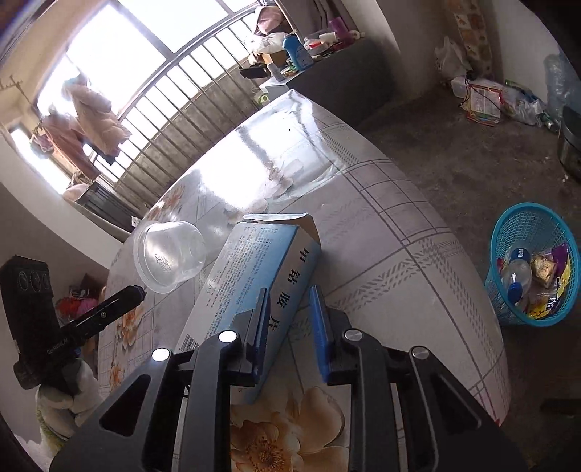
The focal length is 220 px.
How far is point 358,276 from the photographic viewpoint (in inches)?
5.58

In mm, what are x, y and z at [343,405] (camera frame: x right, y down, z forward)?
(31, 94, 100)

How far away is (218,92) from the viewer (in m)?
1.821

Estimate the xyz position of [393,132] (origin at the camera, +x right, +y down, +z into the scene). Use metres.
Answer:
(0.492, -0.502, 0.875)

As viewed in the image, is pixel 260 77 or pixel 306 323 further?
pixel 260 77

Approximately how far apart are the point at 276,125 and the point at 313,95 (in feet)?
2.308

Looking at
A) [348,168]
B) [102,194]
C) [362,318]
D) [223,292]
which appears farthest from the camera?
[102,194]

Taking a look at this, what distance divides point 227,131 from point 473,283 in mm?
2485

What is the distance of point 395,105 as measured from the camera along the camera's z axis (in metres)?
0.970

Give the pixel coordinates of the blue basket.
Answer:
[523,218]

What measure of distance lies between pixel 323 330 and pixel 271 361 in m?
0.076

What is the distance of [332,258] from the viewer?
0.525 feet

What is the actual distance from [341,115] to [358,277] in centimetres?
108.5

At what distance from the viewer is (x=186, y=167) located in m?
2.246

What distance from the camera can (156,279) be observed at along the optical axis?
204 mm

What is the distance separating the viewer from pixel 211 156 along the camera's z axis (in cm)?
43.7

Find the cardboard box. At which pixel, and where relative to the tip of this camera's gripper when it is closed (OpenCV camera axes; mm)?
(254, 261), offset (-25, -21, 25)

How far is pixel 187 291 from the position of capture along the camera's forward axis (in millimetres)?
238

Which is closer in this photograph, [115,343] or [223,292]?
[223,292]
